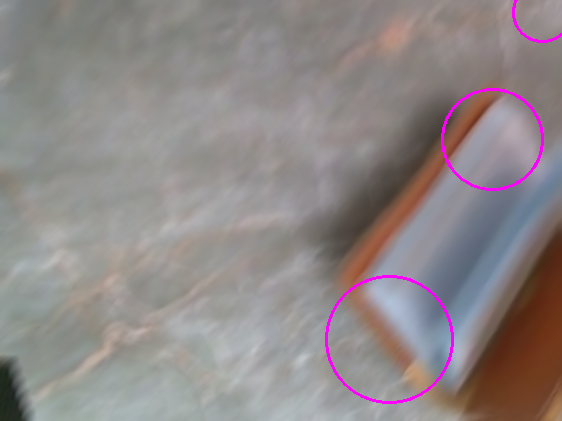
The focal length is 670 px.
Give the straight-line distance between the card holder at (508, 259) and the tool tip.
6.6 inches

